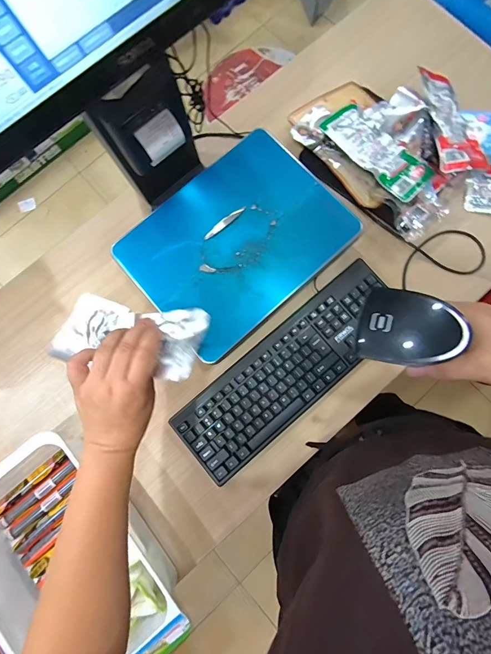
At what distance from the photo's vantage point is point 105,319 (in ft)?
1.359

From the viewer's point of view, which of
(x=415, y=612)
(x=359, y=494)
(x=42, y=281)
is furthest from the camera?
(x=42, y=281)

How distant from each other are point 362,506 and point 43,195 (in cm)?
187.7

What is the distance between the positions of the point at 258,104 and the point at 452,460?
0.709m

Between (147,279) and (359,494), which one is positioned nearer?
(359,494)

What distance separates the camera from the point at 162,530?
577 millimetres

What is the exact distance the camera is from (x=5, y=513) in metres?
0.572

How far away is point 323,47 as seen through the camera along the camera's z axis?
2.099 ft

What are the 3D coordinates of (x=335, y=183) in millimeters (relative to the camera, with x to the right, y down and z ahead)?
(172, -274, 626)

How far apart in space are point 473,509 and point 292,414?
355mm

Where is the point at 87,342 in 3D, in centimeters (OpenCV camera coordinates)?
(-18.6, 1.8, 40.7)

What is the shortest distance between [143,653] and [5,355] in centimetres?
51.8

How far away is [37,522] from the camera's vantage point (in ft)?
1.860

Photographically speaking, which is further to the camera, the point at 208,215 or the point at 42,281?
the point at 42,281

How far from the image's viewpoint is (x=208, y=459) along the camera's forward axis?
56.7 cm

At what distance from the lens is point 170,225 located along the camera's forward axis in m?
0.565

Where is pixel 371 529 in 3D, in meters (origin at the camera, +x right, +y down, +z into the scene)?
(0.085, 0.136, 0.231)

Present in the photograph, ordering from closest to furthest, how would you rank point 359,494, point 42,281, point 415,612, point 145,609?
point 415,612 < point 359,494 < point 145,609 < point 42,281

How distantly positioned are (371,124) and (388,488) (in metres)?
0.593

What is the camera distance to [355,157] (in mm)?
570

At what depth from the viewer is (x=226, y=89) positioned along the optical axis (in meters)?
1.680

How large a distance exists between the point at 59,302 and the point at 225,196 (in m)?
0.376

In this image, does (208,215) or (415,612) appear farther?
(208,215)
